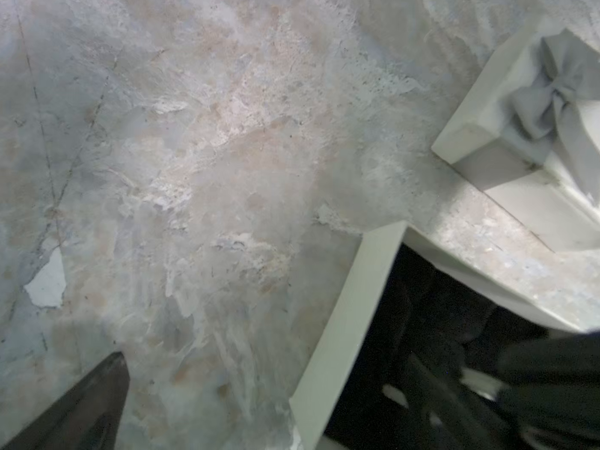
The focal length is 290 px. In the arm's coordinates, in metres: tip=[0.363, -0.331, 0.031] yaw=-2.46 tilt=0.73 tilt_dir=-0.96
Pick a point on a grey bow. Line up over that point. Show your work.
Grey bow: at (589, 79)
Spot straight below the gripper: (263, 346)
Error right in the image: about 0.139 m
Error up in the image: about 0.102 m
Image right, in the arm's axes = (cos(yaw), sin(yaw)) = (cos(-2.46), sin(-2.46)) = (-0.777, -0.630)
Image up, in the arm's axes = (-sin(yaw), cos(yaw)) = (0.630, -0.777)
Move = error right * image right + error up * image up = 0.139 * (-0.777, -0.630) + 0.102 * (0.630, -0.777) = (-0.044, -0.167) m
Goal = tip + move = (0.363, -0.331) + (-0.044, -0.167) = (0.319, -0.498) m
Distance to move = sqrt((-0.044)^2 + (-0.167)^2) = 0.173 m
Lined up before moving (within 0.02 m)? 0.173 >= 0.02, so no
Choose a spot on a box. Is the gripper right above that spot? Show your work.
Box: at (486, 151)
Spot straight below the gripper: (263, 346)
Error right in the image: about 0.095 m
Error up in the image: about 0.073 m
Image right, in the arm's axes = (cos(yaw), sin(yaw)) = (cos(-2.46), sin(-2.46)) = (-0.777, -0.630)
Image up, in the arm's axes = (-sin(yaw), cos(yaw)) = (0.630, -0.777)
Move = error right * image right + error up * image up = 0.095 * (-0.777, -0.630) + 0.073 * (0.630, -0.777) = (-0.028, -0.117) m
Goal = tip + move = (0.363, -0.331) + (-0.028, -0.117) = (0.335, -0.448) m
Distance to move = sqrt((-0.028)^2 + (-0.117)^2) = 0.120 m
Lined up (within 0.02 m)? 0.120 >= 0.02, so no
